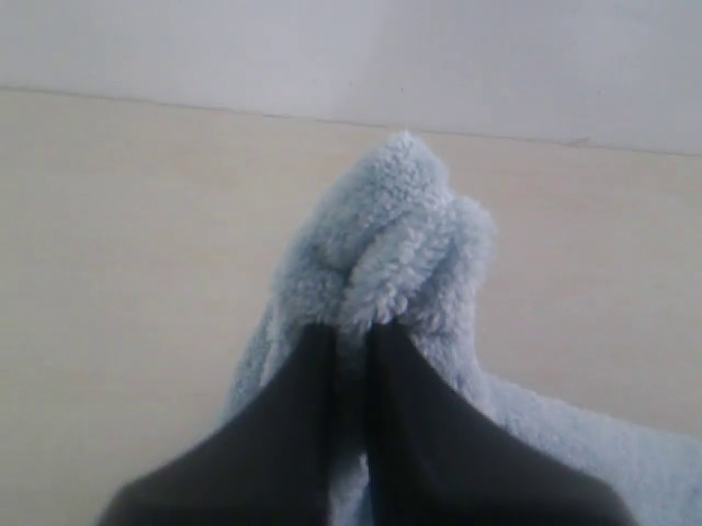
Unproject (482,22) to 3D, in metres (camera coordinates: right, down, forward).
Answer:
(0.123, -0.201, 0.505)

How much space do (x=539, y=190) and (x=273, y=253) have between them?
309mm

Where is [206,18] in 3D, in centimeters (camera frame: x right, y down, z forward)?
(-12.8, -19.9, 49.1)

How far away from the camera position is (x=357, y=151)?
0.596 m

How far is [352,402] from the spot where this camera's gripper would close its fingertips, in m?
0.006

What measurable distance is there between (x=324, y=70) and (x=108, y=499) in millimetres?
406

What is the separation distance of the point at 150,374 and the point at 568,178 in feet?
1.599

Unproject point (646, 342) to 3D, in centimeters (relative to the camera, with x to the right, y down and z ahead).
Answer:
(26.3, 9.2, 48.1)

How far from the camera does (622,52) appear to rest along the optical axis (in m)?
0.537

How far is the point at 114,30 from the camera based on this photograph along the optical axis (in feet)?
1.620

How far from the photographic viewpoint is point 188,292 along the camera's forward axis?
444 millimetres

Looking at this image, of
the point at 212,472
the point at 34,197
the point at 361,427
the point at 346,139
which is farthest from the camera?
the point at 346,139

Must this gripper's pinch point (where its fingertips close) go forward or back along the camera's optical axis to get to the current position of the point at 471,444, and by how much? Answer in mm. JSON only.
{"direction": "back", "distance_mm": 52}

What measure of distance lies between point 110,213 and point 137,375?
163 millimetres

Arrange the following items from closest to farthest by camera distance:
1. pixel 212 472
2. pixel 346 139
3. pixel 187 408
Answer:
pixel 212 472 → pixel 187 408 → pixel 346 139

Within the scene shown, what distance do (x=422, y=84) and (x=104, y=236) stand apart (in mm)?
339

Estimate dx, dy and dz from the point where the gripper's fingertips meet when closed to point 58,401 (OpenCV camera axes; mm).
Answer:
(-199, 79, 252)

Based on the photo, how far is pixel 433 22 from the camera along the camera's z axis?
503 millimetres

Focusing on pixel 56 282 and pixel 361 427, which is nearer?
pixel 361 427

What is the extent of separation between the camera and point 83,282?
435mm

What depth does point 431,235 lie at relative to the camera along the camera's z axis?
0.386 feet

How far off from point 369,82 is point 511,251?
22.3 centimetres

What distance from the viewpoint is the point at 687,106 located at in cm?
59.9

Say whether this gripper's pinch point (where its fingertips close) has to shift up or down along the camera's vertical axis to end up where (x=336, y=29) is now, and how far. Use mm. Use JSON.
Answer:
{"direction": "up", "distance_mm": 227}

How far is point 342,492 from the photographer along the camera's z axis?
0.381 ft

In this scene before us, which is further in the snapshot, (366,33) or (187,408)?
(366,33)
